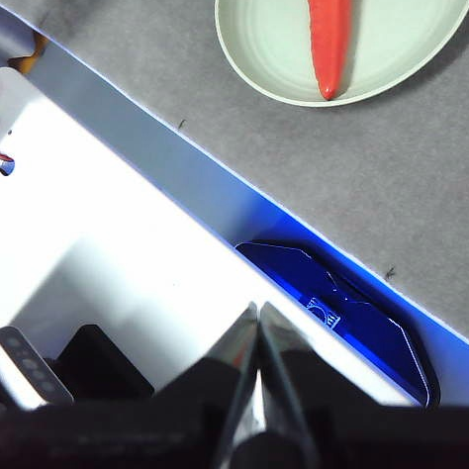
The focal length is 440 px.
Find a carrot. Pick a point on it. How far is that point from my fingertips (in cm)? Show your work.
Where the fingertips would meet: at (259, 316), depth ~ 13.4 cm
Carrot: at (330, 39), depth ~ 33.0 cm
Ahead = object depth - fingertip depth = 33.0 - 13.4 = 19.6 cm
Right of the fingertips ~ 5.2 cm
Down from the fingertips ~ -16.7 cm
Total distance = sqrt(ahead**2 + right**2 + down**2) = sqrt(19.6**2 + 5.2**2 + (-16.7)**2) = 26.3 cm
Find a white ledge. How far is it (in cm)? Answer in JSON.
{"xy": [83, 241], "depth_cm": 41.1}
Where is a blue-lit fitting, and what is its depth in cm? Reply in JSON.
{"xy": [340, 311], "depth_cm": 92.1}
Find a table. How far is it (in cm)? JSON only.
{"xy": [380, 172], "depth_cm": 32.7}
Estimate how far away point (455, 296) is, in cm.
29.7
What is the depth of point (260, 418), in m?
0.254
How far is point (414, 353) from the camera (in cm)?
86.8
